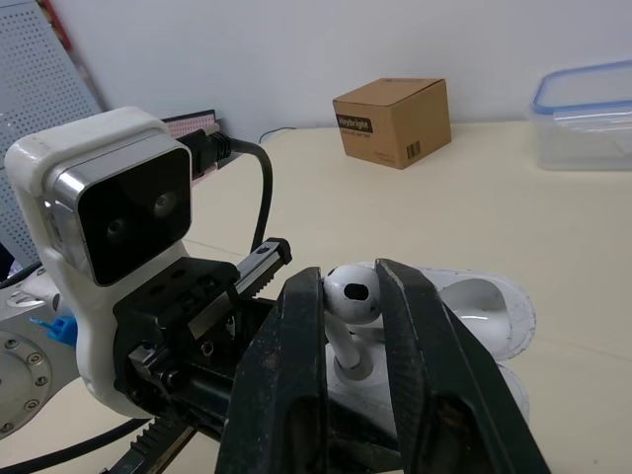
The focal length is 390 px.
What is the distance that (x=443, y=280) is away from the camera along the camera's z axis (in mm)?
103

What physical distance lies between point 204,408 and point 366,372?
4.9 centimetres

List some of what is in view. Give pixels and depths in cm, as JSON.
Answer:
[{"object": "earbud", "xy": [351, 295], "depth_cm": 9.2}]

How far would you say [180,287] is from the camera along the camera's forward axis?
13.8 cm

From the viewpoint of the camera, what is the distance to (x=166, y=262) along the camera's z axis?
0.154 m

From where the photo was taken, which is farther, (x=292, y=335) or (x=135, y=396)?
(x=135, y=396)

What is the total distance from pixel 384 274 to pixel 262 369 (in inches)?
1.49

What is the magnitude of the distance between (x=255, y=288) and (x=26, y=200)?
0.278 ft

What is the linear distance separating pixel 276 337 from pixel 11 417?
0.599ft

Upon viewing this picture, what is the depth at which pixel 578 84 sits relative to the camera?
18.54 inches

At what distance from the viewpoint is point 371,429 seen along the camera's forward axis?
0.295 ft

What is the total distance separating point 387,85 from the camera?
1.931ft

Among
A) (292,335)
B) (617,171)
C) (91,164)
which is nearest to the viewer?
(292,335)

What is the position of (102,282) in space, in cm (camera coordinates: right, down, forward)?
(-6.9, 1.4, 12.2)

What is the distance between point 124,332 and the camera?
5.27 inches

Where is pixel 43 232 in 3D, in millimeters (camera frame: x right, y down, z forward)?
(-85, -2, 118)

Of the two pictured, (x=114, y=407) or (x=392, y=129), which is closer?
(x=114, y=407)

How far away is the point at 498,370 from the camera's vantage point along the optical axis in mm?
63
